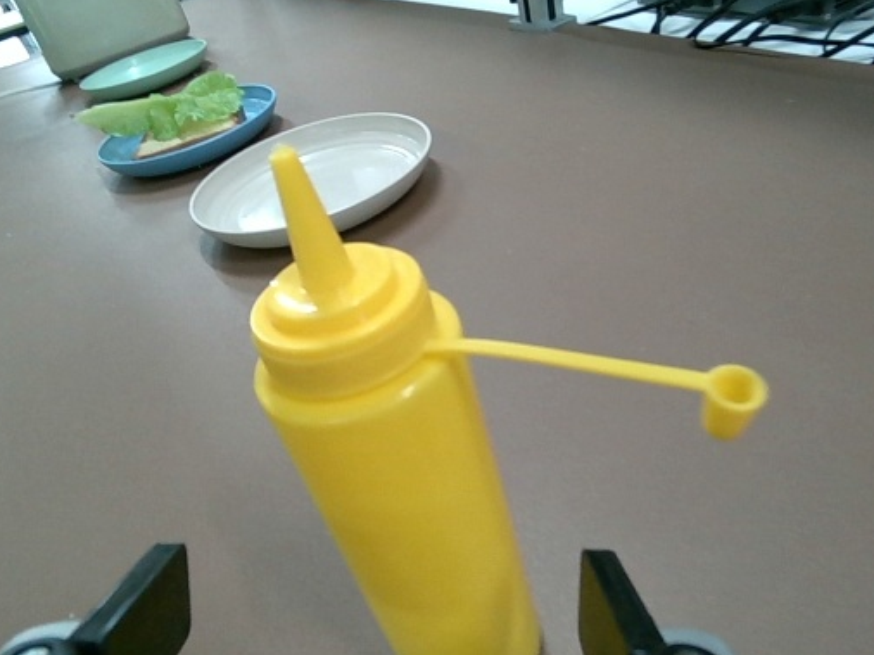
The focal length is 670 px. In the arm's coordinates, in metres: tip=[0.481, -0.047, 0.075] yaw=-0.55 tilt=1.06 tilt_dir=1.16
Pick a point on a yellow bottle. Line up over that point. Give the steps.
Yellow bottle: pixel (396, 491)
Where the gripper would land: (390, 564)
Gap right in the image ~ 0.010 m
Gap up in the image ~ -0.003 m
Image right, in the arm's axes = (cos(yaw), sin(yaw)) = (cos(-0.55), sin(-0.55)) = (0.853, -0.523)
Image up, in the arm's axes = (-sin(yaw), cos(yaw)) = (0.523, 0.853)
Move = gap right * image right + gap up * image up = 0.010 * (0.853, -0.523) + (-0.003) * (0.523, 0.853) = (0.007, -0.008) m
Target = tip + move = (0.481, -0.047) + (0.007, -0.008) = (0.488, -0.055) m
Length of the move = sqrt(0.007**2 + (-0.008)**2) = 0.011 m
Lined up before the move (within 0.02 m)? 0.011 < 0.02, so yes
